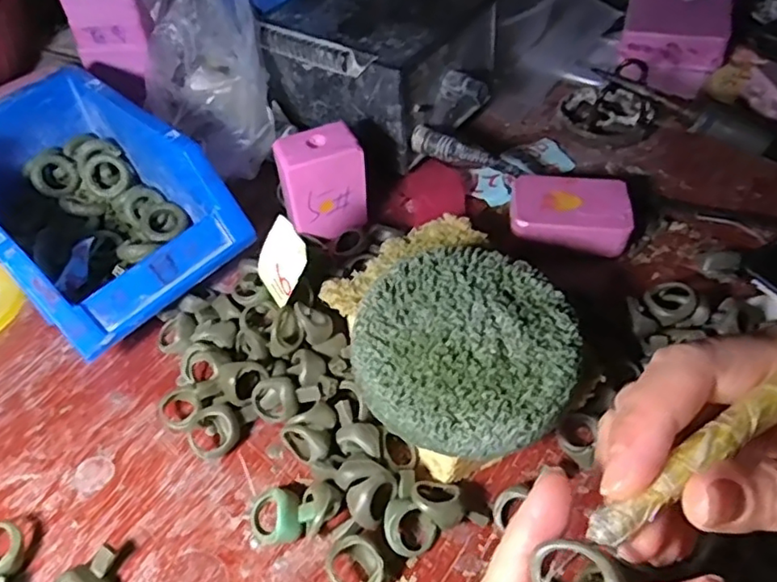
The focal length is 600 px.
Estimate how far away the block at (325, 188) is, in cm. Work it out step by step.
Edge pixels: (313, 128), (337, 237)
Actual size ≈ 7.1 cm
Apparent size = √((337 - 313)² + (237 - 128)²) = 112 px
Depth = focal length × actual size / apparent size = 600 × 7.1 / 112 = 38.0 cm
